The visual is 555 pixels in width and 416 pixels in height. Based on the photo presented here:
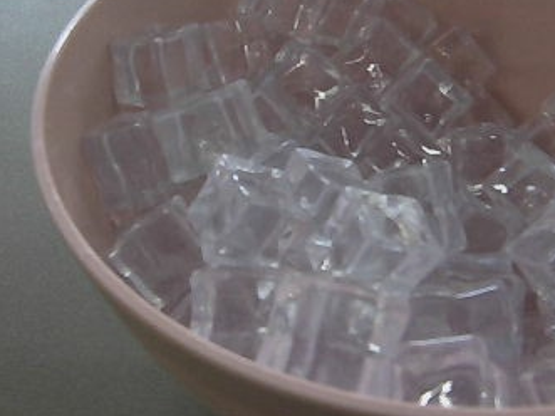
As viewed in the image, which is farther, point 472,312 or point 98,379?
point 98,379

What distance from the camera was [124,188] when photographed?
21.4 cm

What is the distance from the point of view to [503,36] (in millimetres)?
274

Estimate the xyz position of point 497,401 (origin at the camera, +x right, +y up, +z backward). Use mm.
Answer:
(41, -36, -150)

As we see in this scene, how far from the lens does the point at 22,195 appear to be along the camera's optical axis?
0.308 meters

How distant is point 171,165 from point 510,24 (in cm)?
13.5

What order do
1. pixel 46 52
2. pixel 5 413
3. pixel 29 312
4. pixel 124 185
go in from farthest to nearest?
pixel 46 52, pixel 29 312, pixel 5 413, pixel 124 185

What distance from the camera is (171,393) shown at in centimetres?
24.6

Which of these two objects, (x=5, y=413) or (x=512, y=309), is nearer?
(x=512, y=309)

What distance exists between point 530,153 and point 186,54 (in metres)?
0.110

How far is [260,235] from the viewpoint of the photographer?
0.620ft

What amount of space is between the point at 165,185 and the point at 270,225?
0.133ft

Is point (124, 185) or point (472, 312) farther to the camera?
point (124, 185)

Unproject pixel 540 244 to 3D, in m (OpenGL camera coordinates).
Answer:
(0.070, -0.009, -0.212)

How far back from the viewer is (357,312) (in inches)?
6.35

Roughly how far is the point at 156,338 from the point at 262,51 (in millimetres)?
132

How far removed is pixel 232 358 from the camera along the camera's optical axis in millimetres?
141

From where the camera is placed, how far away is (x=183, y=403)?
0.244m

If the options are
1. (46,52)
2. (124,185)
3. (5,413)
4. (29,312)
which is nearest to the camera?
(124,185)

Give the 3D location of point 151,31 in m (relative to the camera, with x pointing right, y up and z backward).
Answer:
(-0.040, 0.056, -0.243)

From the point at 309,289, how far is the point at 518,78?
0.485ft

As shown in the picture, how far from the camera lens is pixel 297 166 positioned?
0.679 ft
